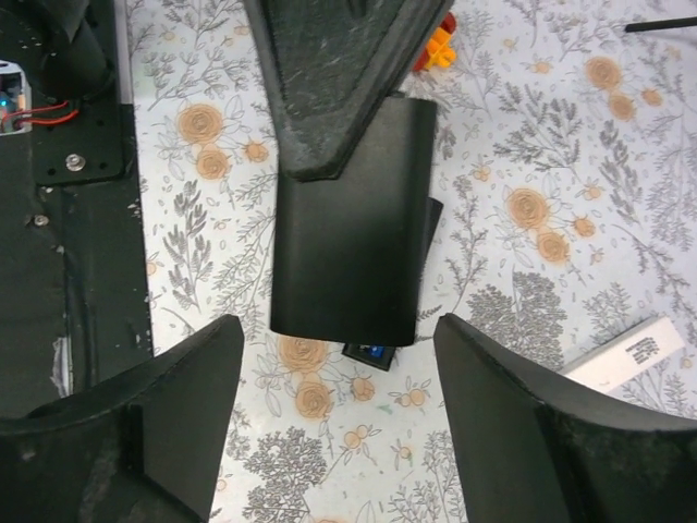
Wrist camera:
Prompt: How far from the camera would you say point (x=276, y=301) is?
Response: Maybe 121 millimeters.

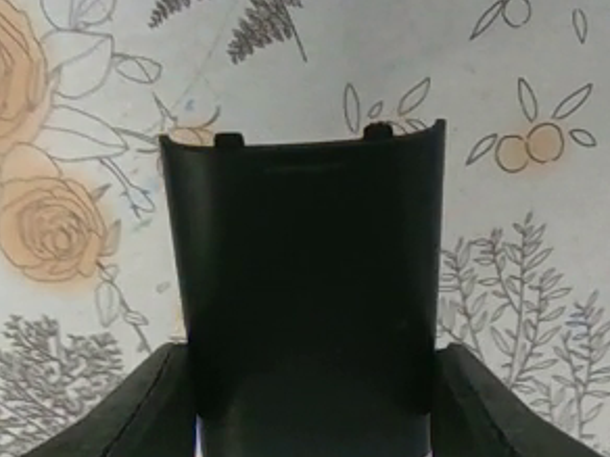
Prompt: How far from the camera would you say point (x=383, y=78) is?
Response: Maybe 207 millimeters.

